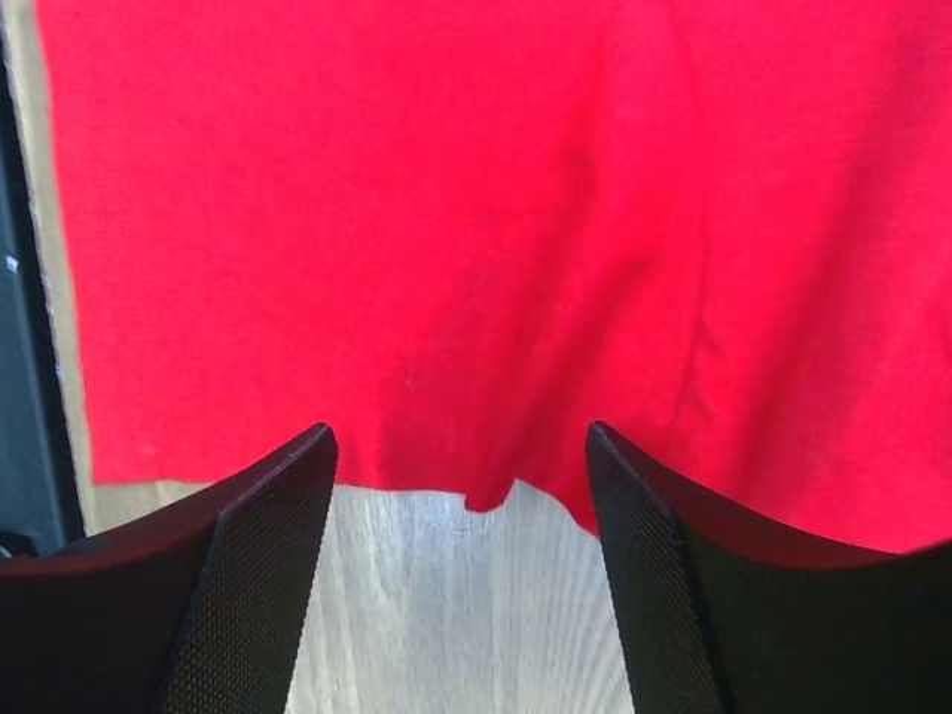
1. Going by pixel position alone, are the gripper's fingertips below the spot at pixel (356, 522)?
No
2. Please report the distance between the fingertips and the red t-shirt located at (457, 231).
Roughly 55 millimetres
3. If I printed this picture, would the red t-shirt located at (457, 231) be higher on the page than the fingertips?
Yes
